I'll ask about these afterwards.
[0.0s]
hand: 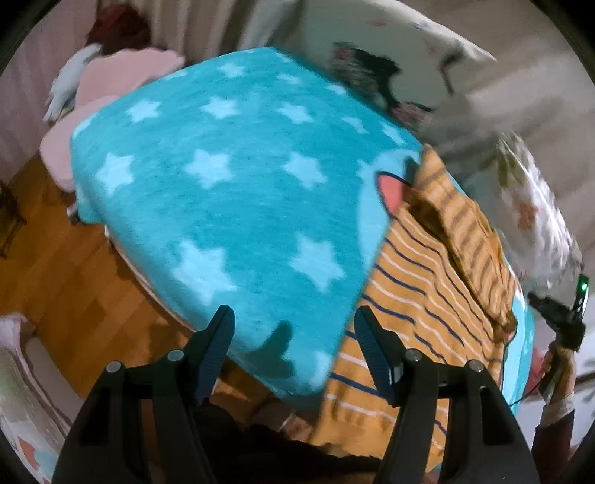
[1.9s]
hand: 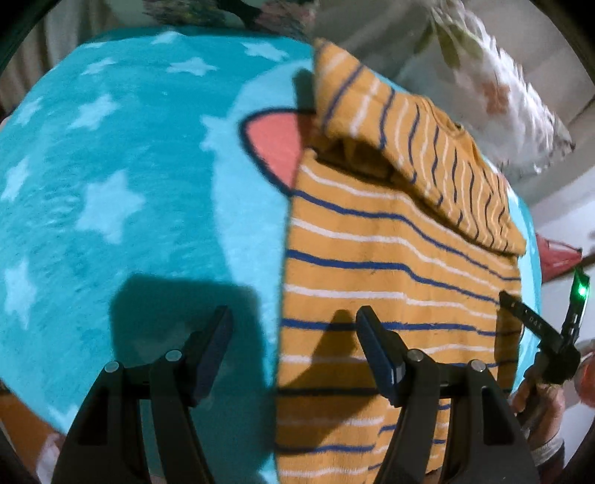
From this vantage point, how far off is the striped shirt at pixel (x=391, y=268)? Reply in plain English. The camera is 0.150 m from the striped shirt at pixel (x=391, y=268).
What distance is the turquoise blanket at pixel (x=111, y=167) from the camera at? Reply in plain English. 0.125 m, roughly.
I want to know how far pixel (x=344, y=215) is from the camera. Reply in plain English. Looks like 0.164 m.
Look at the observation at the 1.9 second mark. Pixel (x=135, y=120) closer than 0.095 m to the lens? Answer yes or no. No.
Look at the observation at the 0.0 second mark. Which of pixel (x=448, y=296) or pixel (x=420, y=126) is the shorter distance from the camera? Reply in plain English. I'd say pixel (x=448, y=296).
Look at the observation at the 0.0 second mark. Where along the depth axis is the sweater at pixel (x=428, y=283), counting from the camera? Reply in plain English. Approximately 0.265 m.
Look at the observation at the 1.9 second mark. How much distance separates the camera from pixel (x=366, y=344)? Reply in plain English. I'd estimate 0.095 m.
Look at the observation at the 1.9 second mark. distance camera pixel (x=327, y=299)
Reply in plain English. Pixel (x=327, y=299) sits about 0.140 m away.
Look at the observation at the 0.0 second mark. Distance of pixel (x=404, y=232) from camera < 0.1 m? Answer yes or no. No.
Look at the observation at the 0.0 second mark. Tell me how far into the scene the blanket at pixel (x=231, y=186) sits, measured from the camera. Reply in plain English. About 0.231 m.
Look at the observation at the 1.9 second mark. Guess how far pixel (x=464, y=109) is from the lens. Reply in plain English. It's roughly 0.273 m from the lens.
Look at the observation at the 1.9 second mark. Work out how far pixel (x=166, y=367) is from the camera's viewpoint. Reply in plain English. Its depth is about 0.063 m.
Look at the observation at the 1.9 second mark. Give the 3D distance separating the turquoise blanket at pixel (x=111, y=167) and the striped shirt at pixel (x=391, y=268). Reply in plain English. ~0.219 m
